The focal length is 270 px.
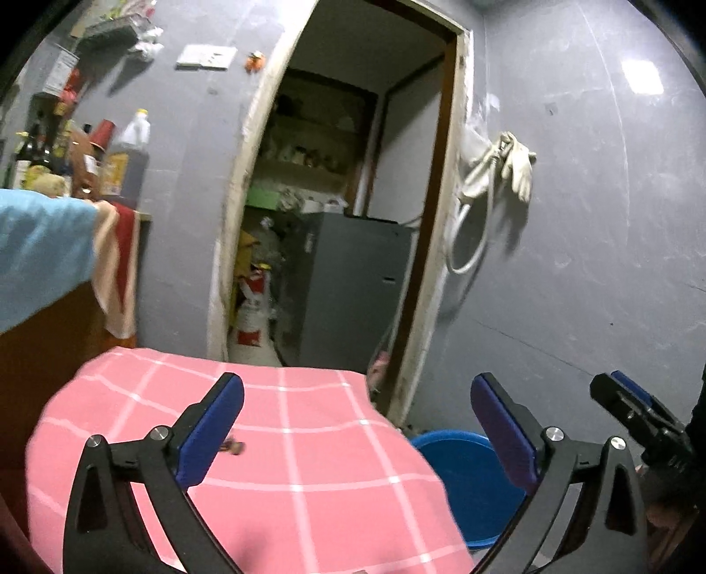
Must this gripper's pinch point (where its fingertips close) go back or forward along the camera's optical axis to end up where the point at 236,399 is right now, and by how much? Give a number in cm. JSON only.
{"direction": "back", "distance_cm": 3.0}

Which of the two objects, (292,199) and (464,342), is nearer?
(464,342)

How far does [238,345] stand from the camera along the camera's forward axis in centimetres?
157.1

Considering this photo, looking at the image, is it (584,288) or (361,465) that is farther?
(584,288)

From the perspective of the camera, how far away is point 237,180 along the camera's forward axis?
0.628 meters

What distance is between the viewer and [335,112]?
5.946ft

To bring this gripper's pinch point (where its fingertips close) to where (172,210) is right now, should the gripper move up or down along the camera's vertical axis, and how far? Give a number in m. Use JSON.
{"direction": "up", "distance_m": 0.262}

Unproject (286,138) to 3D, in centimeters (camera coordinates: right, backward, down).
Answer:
(-51.1, -173.7, -119.3)

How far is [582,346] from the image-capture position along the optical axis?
1.712ft

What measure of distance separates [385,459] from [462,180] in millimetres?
905

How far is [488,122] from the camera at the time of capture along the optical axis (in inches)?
33.44

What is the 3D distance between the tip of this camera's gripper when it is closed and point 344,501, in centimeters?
18.4

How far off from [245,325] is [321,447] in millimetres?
1438

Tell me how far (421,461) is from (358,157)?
208.7cm

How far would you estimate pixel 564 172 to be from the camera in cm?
57.5

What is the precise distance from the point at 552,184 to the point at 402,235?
78.2 centimetres

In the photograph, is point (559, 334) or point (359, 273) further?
point (359, 273)

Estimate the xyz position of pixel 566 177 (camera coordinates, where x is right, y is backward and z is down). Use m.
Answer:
(0.642, -0.571, -0.364)

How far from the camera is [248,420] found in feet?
1.024

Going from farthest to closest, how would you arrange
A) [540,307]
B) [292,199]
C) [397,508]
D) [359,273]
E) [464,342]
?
[292,199], [359,273], [464,342], [540,307], [397,508]

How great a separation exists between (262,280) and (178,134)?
115.1 cm

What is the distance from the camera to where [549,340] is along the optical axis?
62.5cm

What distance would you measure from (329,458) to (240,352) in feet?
4.616

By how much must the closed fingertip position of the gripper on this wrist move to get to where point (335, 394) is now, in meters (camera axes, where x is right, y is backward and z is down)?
(-0.030, -0.278, 0.118)

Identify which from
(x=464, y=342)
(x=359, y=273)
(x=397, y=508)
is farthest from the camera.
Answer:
(x=359, y=273)

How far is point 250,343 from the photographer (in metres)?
1.597

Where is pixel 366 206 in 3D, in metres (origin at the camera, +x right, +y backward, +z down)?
(0.085, -1.930, -0.674)
